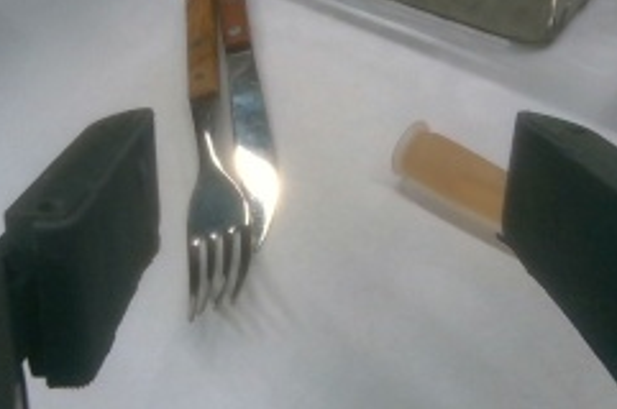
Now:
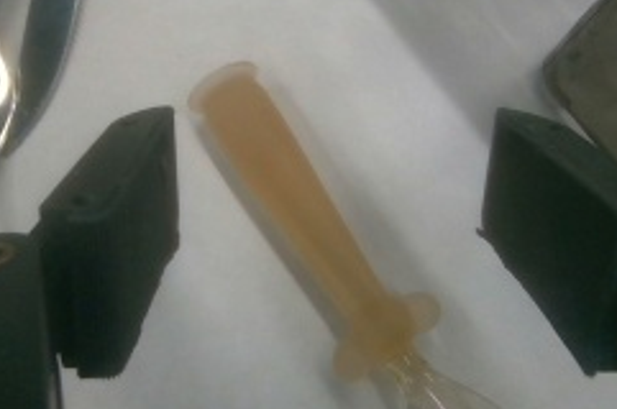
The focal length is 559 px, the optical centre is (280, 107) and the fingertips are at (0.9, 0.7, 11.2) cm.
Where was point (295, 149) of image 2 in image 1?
[489, 164]
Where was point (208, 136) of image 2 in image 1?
[412, 188]
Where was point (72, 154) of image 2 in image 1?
[311, 234]
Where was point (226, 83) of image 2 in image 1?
[414, 138]
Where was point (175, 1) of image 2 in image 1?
[341, 117]
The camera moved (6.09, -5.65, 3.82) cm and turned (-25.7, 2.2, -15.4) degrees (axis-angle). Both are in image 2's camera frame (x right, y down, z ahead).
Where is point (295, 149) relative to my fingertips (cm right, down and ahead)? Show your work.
Same point in image 1: (489, 164)
Lens distortion: small
Without the rotation = (489, 164) rotated by (25.7, -2.2, 15.4) degrees = (483, -37)
Disparity in x = 483 - 295 = 188 px
Pixels from centre = 483 - 280 = 203 px
Depth = (focal length * move right - pixels from centre * move ahead) / disparity = (559 * 6.09 - 203 * 3.82) / 188 = (3404.31 - 775.46) / 188 = 2628.85 / 188 = 14.0 cm
Right of the camera = (x - centre x) * depth / focal length = (295 - 280) * 14.0 / 559 = 0.4 cm
Down from the camera = (y - centre y) * depth / focal length = (149 - 107) * 14.0 / 559 = 1.1 cm
Offset = (right, down, depth) - fingertips = (0.4, 1.1, 14.0) - (0.9, 0.7, 11.2) = (-0.5, 0.4, 2.8) cm
Between the fingers? no
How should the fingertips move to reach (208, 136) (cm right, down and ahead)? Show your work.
Same point in image 1: (412, 188)
Lens distortion: small
Without the rotation = (412, 188) rotated by (25.7, -2.2, 15.4) degrees = (400, -34)
Disparity in x = 400 - 208 = 192 px
Pixels from centre = 400 - 280 = 120 px
Depth = (focal length * move right - pixels from centre * move ahead) / disparity = (559 * 6.09 - 120 * 3.82) / 192 = (3404.31 - 458.4) / 192 = 2945.91 / 192 = 15.3 cm
Right of the camera = (x - centre x) * depth / focal length = (208 - 280) * 15.3 / 559 = -2.0 cm
Down from the camera = (y - centre y) * depth / focal length = (136 - 107) * 15.3 / 559 = 0.8 cm
Offset = (right, down, depth) - fingertips = (-2.0, 0.8, 15.3) - (0.9, 0.7, 11.2) = (-2.9, 0.1, 4.1) cm
Between the fingers? no
